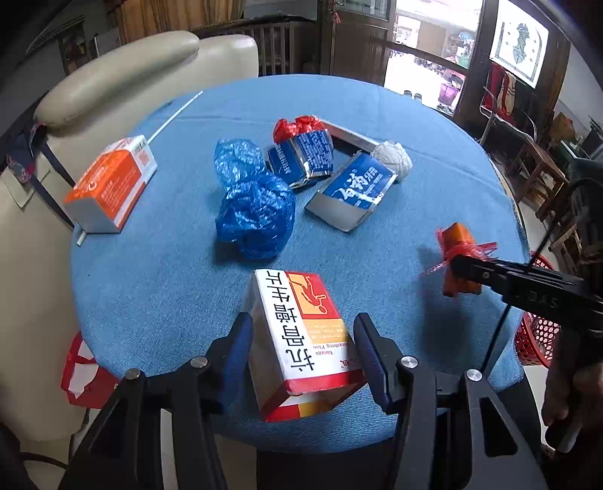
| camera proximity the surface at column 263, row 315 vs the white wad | the surface at column 263, row 315 |
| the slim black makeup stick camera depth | no slim black makeup stick visible |
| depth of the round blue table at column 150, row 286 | 19.5 centimetres |
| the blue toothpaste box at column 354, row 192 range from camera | 20.9 centimetres |
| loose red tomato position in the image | no loose red tomato in this image |
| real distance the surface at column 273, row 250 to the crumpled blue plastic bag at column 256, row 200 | 4.5 centimetres |
